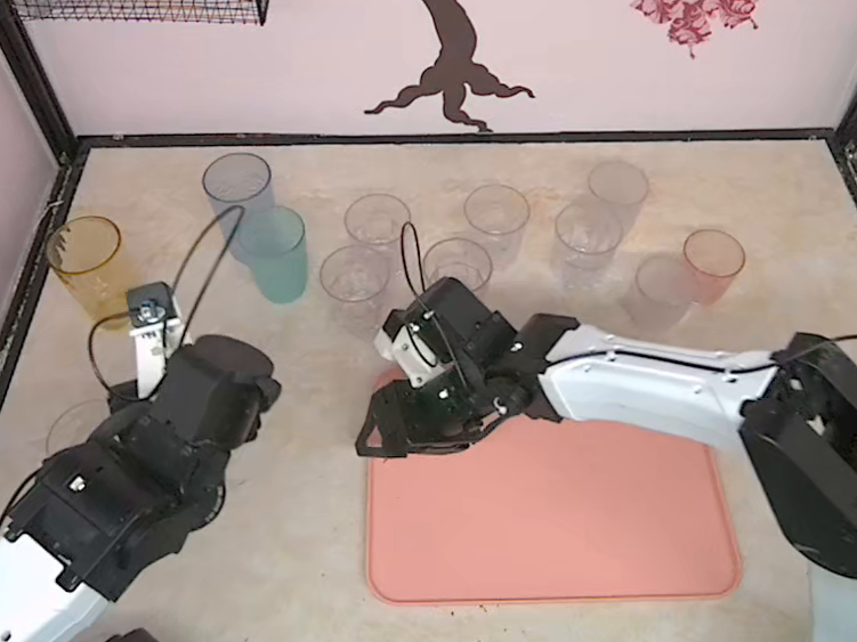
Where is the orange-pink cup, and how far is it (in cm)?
(714, 258), 100.6 cm
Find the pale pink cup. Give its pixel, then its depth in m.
(664, 282), 0.988 m
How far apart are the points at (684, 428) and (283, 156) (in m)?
0.779
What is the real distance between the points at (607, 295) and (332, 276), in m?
0.354
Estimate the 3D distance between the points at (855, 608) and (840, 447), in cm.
13.4
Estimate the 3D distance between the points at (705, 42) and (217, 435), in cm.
90.6
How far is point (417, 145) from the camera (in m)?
1.226
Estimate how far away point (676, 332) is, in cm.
101.8
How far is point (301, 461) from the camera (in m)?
0.923
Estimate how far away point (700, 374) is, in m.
0.558
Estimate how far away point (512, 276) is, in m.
1.090
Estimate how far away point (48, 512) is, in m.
0.484
